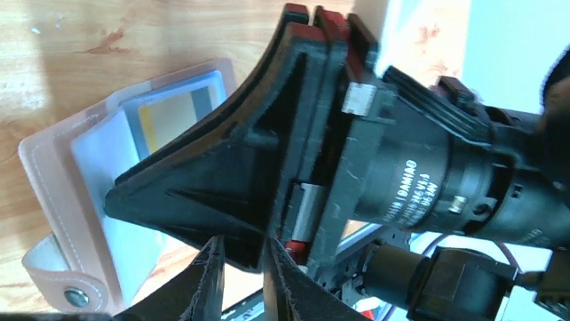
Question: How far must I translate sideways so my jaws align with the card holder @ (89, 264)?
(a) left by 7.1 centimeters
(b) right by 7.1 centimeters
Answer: a

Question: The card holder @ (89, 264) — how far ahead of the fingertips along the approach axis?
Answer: 0.7 centimeters

